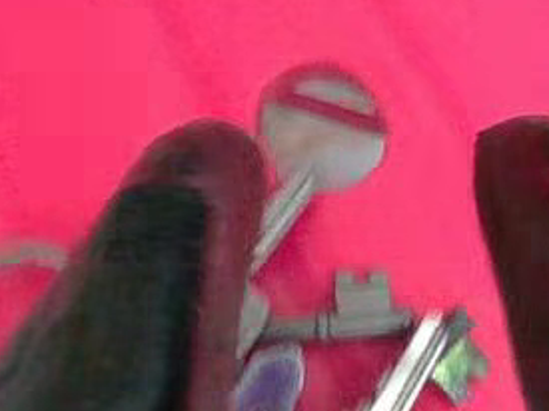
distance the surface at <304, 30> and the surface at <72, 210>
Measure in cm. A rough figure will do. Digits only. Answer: 7
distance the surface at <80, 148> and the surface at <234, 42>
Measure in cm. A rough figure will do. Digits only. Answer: 4
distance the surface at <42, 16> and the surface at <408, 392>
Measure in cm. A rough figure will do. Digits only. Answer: 12
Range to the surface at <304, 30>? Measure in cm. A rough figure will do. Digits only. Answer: 19
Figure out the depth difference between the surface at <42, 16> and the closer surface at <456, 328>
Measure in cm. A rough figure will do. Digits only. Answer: 4
